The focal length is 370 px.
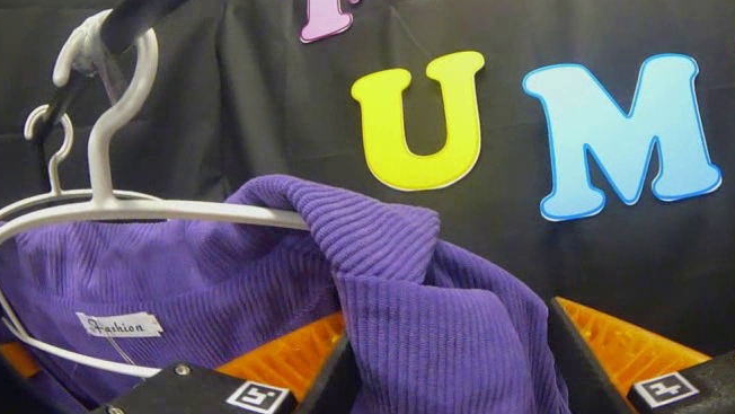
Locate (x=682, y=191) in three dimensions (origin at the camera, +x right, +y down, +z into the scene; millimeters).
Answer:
(542, -3, 456)

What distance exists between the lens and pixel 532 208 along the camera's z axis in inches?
23.97

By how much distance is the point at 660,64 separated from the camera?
444mm

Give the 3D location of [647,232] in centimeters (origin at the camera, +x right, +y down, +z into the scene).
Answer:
(48.5, 7.8, 50.2)

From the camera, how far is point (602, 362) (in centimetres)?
8.8

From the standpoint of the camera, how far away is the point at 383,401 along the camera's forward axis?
12.0cm

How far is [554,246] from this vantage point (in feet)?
1.947

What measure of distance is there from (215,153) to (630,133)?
1.103 m

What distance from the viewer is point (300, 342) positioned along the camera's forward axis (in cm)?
13.0

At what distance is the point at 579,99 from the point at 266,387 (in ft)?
2.165

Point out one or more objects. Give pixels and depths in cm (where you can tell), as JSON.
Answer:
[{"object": "sweater", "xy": [432, 360], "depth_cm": 11.7}, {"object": "hanger", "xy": [105, 208]}]

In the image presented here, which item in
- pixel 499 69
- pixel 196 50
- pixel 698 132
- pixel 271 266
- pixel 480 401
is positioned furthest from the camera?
pixel 196 50

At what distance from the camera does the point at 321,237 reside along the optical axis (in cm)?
13.0

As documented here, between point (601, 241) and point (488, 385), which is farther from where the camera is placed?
point (601, 241)

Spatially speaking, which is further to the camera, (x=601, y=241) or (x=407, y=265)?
(x=601, y=241)

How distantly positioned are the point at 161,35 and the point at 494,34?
1.147 metres

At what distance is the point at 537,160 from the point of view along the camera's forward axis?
59.6cm

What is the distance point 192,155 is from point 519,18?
1.025 meters
